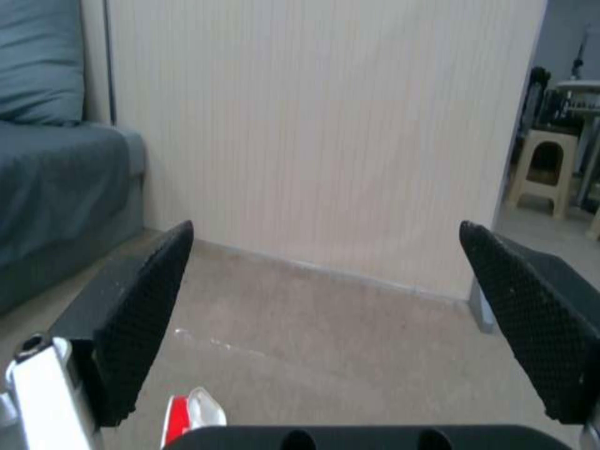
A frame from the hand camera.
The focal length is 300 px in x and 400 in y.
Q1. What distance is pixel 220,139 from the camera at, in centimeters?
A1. It's 102.2 centimeters away.

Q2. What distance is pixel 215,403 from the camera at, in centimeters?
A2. It's 56.8 centimeters away.

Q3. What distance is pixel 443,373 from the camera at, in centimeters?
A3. It's 71.6 centimeters away.

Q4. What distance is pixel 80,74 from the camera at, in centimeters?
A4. It's 98.8 centimeters away.

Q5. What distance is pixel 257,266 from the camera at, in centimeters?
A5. It's 102.4 centimeters away.

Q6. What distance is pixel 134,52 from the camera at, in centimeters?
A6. It's 100.5 centimeters away.

